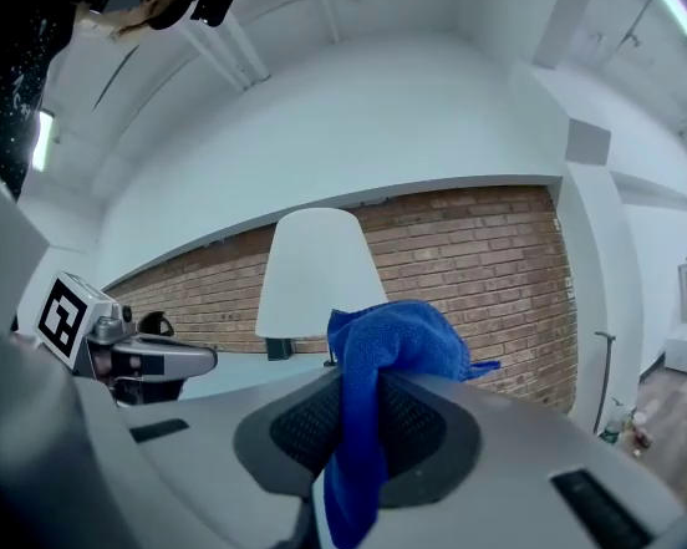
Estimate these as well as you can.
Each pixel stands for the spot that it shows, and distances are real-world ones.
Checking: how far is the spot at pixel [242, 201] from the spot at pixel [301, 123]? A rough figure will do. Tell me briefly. Close to 0.54 m.
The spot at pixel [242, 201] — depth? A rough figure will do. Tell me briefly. Its depth is about 0.92 m.
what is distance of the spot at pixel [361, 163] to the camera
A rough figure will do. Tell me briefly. 0.77 m from the camera.
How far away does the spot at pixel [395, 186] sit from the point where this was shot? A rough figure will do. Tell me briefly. Maybe 0.73 m.
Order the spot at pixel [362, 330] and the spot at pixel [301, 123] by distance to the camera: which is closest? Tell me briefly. The spot at pixel [362, 330] is nearer the lens.
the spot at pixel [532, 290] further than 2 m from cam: no
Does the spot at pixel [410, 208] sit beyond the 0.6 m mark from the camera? yes
